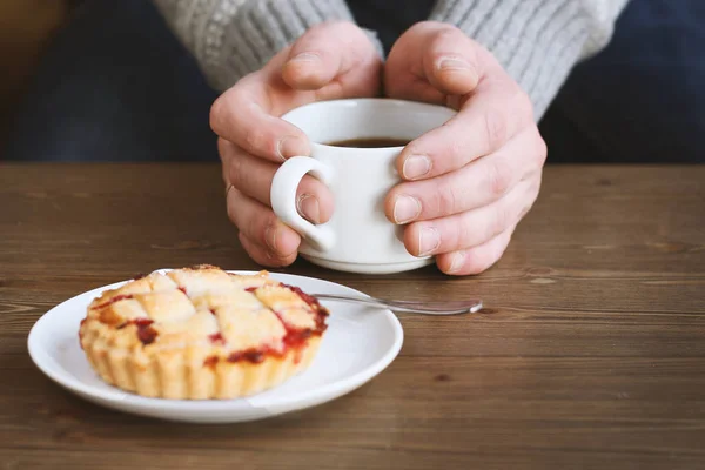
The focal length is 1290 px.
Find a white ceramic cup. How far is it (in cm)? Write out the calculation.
Pixel: (353, 181)
Edges: (338, 268), (367, 99)
Span in the image = √((367 − 338)² + (268 − 99)²) = 171 px
Real span ≈ 8.3 cm
Distance = focal length × real span ÷ span in the image = 1290 × 8.3 ÷ 171 = 62.6 cm
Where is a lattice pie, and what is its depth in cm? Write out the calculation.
Pixel: (201, 334)
Edges: (81, 338), (326, 327)
Span in the image = √((326 − 81)² + (338 − 327)²) = 245 px
Real span ≈ 9.5 cm
Distance = focal length × real span ÷ span in the image = 1290 × 9.5 ÷ 245 = 50.0 cm
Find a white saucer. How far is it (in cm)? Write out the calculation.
Pixel: (313, 387)
Edges: (38, 366), (397, 351)
Span in the image = √((397 − 38)² + (366 − 351)²) = 359 px
Real span ≈ 14.7 cm
Distance = focal length × real span ÷ span in the image = 1290 × 14.7 ÷ 359 = 52.8 cm
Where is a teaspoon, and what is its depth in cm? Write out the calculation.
Pixel: (411, 304)
Edges: (311, 295), (481, 308)
Span in the image = √((481 − 311)² + (308 − 295)²) = 170 px
Real span ≈ 7.7 cm
Distance = focal length × real span ÷ span in the image = 1290 × 7.7 ÷ 170 = 58.4 cm
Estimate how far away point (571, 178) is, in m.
0.811
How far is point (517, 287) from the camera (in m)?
0.630
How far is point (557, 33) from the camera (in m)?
0.881
